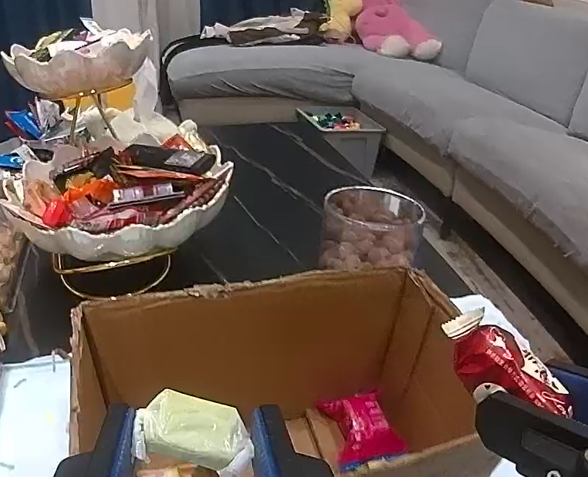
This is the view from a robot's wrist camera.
(1) Is the camera more than 4.7 cm away from the pale green wrapped snack located at (193, 428)? Write 1 for yes and 0 for no.
Solution: 1
(2) Is the camera more than 50 cm away from the open cardboard box located at (276, 330)? Write 1 for yes and 0 for no.
Solution: 0
(3) Is the camera more than 20 cm away from the pink packet located at (361, 430)? Write 1 for yes and 0 for no.
Solution: 1
(4) Is the camera more than 30 cm away from pixel (137, 154)? Write 1 for yes and 0 for no.
Solution: 1
(5) Is the camera more than 100 cm away from pixel (380, 58)? Write 1 for yes and 0 for no.
Solution: 1
